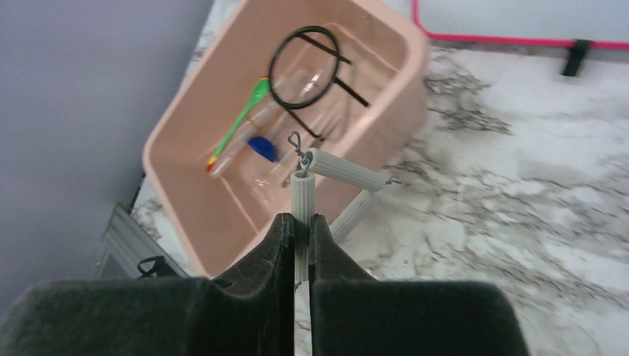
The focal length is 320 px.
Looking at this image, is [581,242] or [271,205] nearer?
[581,242]

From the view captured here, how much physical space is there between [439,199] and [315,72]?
232 mm

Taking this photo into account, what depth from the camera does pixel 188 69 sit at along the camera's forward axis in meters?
0.614

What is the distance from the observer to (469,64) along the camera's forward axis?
346 mm

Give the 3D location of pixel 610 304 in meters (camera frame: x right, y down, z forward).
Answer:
(0.243, 0.103, 0.263)

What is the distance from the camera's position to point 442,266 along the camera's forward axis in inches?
13.14

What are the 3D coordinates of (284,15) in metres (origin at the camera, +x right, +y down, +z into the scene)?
(-0.036, -0.186, 0.361)

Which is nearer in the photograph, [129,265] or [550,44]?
[550,44]

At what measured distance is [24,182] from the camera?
1.748 ft

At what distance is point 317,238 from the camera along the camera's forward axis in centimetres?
10.9

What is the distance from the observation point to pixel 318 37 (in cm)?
40.0

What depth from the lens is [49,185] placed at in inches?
22.11

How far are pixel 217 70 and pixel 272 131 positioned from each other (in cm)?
11.2

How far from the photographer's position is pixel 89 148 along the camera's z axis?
586 millimetres

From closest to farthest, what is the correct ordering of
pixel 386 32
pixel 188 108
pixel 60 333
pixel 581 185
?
1. pixel 60 333
2. pixel 386 32
3. pixel 581 185
4. pixel 188 108

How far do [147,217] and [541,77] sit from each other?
2.115ft

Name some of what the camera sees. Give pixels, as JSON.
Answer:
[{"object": "grey ribbed wire triangle", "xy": [347, 172]}]
